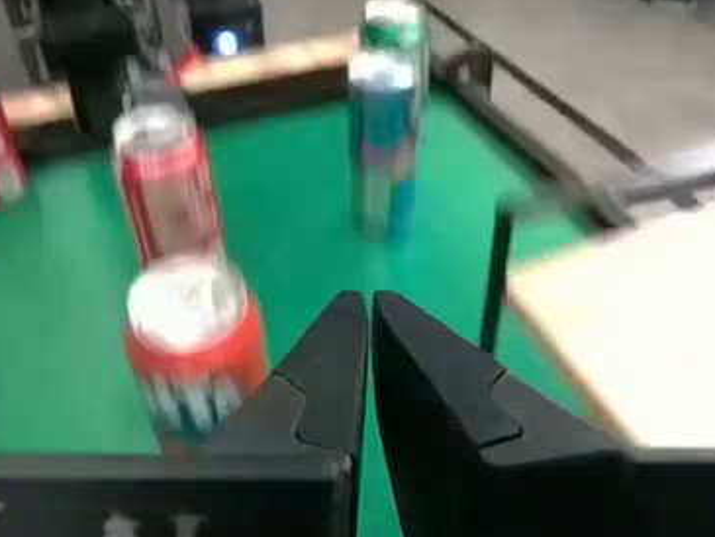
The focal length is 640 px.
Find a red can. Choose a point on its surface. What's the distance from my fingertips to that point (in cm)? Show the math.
Where the fingertips would meet: at (379, 323), depth ≈ 10.9 cm
Red can: at (161, 161), depth ≈ 40.3 cm
Ahead = object depth − fingertip depth = 40.3 − 10.9 = 29.4 cm
Right of the fingertips ≈ -10.9 cm
Down from the fingertips ≈ -5.2 cm
Distance = √(ahead² + right² + down²) = √(29.4² + (-10.9)² + (-5.2)²) = 31.8 cm
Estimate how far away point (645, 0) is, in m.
3.09
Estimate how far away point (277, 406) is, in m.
0.07
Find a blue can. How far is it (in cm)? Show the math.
Position in the image: (384, 124)
Opposite edges: (383, 51), (383, 238)
Size in the image = 238 − 51 = 187 px
True size ≈ 14.3 cm
Depth = focal length × true size / size in the image = 640 × 14.3 / 187 = 48.9 cm
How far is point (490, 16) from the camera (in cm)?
305.6
